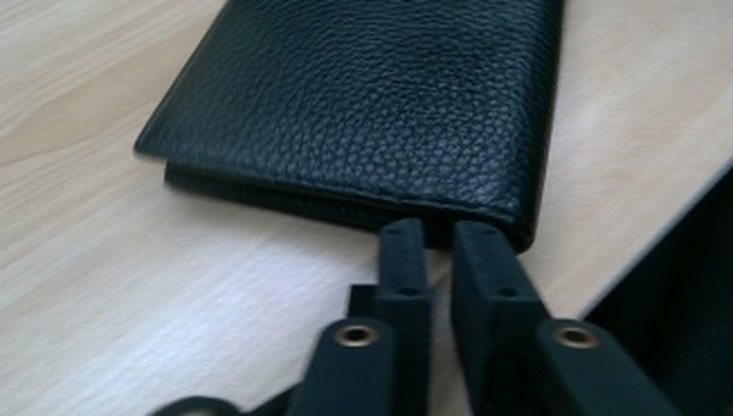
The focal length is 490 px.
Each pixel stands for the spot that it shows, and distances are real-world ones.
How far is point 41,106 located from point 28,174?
0.026 m

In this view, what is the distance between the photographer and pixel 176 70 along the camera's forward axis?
0.160m

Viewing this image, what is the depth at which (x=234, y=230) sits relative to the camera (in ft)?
0.415

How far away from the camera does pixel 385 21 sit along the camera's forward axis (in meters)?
0.142

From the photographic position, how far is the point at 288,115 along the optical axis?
127 mm

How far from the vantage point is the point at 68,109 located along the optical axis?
15.5cm

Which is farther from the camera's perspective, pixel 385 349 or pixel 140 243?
pixel 140 243

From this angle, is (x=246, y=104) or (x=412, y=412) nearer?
(x=412, y=412)

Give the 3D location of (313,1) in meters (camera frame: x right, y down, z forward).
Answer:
(-0.016, -0.062, 0.149)

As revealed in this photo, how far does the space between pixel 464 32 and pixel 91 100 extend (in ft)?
0.377

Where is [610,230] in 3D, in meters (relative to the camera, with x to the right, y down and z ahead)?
(0.060, 0.006, 0.117)

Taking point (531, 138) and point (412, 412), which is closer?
point (412, 412)

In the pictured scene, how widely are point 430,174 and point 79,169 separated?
103 millimetres

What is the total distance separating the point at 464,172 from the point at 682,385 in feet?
0.189

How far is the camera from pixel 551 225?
0.392 ft

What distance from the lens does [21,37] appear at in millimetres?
174

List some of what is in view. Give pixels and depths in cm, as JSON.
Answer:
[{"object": "wallet", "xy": [385, 86], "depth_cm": 12.9}]

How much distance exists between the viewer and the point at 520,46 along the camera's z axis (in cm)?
13.3
